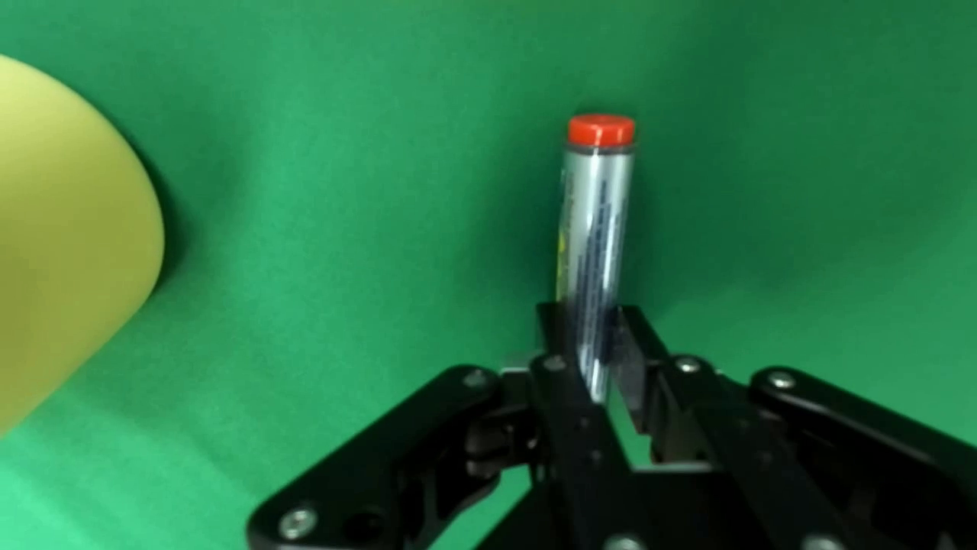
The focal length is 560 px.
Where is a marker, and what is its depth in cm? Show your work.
Location: (598, 159)
Endpoints: (558, 253), (619, 260)
Span in the image = sqrt((619 - 558)^2 + (260 - 253)^2) = 61 px
Actual span ≈ 1.7 cm
Depth = focal length * actual span / span in the image = 560 * 1.7 / 61 = 15.6 cm
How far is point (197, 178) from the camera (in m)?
0.166
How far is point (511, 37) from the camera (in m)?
0.150
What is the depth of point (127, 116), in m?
0.157
